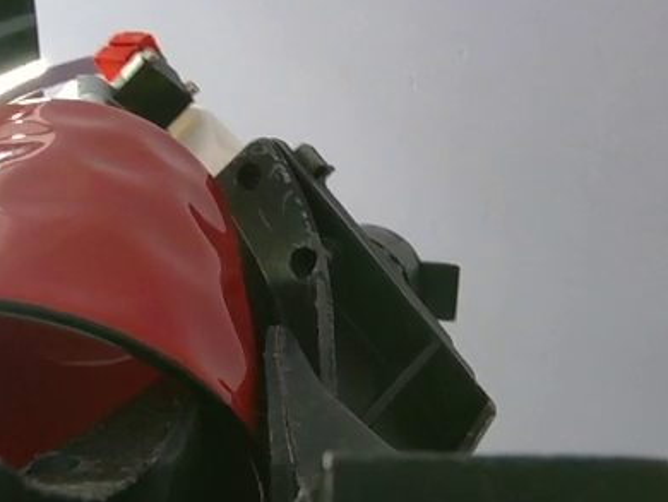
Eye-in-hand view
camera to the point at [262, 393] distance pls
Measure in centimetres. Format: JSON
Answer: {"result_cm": 12}
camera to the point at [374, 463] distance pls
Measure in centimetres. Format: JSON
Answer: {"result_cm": 3}
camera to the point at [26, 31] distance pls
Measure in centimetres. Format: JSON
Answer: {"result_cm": 254}
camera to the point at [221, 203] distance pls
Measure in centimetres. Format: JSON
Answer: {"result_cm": 15}
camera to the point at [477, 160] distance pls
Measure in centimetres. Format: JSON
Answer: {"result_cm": 67}
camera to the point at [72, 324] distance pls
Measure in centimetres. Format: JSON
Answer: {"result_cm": 9}
